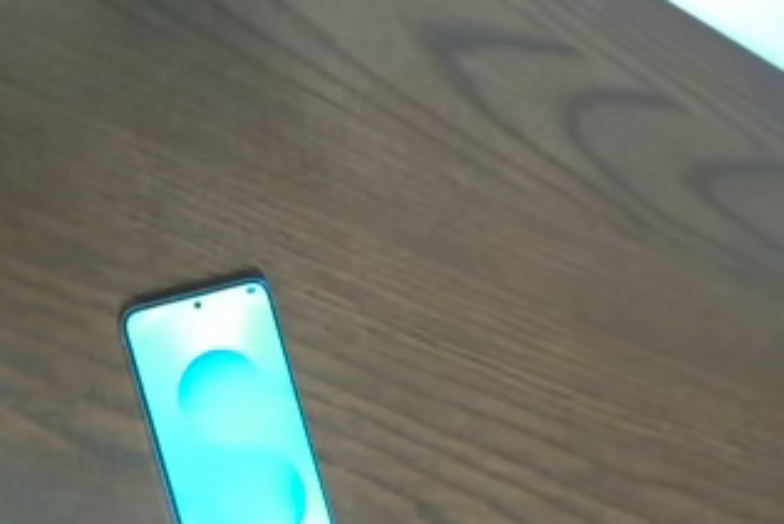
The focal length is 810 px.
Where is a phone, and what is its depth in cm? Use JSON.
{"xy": [204, 346], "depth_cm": 35.3}
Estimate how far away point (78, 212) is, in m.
0.343
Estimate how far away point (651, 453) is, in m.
0.469
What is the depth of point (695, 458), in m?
0.483
